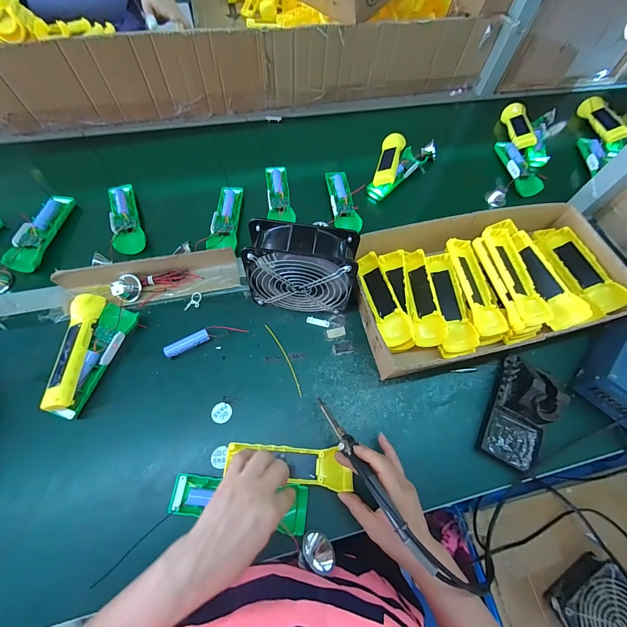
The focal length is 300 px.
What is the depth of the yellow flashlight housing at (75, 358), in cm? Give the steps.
Opposite edges: (91, 294), (52, 411)
True span ≈ 17.4 cm
Span in the image = sqrt((91 - 52)^2 + (411 - 294)^2) = 123 px
Depth = focal length * true span / span in the image = 300 * 17.4 / 123 = 42.4 cm
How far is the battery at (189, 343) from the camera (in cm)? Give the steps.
Opposite edges: (164, 354), (208, 333)
True span ≈ 7.5 cm
Span in the image = sqrt((208 - 164)^2 + (354 - 333)^2) = 49 px
Depth = focal length * true span / span in the image = 300 * 7.5 / 49 = 45.9 cm
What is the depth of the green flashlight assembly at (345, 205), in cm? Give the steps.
Opposite edges: (339, 172), (350, 230)
True span ≈ 11.8 cm
Span in the image = sqrt((350 - 339)^2 + (230 - 172)^2) = 59 px
Depth = focal length * true span / span in the image = 300 * 11.8 / 59 = 60.0 cm
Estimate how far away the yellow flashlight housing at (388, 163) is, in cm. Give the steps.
Opposite edges: (397, 132), (380, 186)
True span ≈ 11.9 cm
Span in the image = sqrt((397 - 380)^2 + (186 - 132)^2) = 57 px
Depth = focal length * true span / span in the image = 300 * 11.9 / 57 = 62.6 cm
